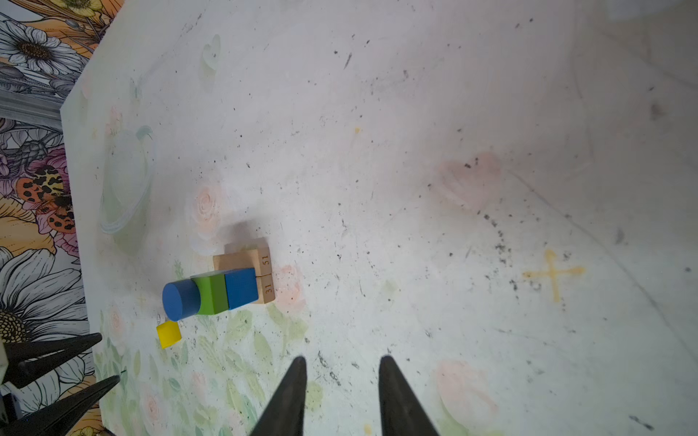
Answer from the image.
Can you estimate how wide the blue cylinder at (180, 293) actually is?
Looks like 3.1 cm.
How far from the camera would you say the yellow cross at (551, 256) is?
The camera is 13.4 cm from the yellow cross at (551, 256).
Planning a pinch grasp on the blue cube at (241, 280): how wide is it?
About 2.8 cm across.
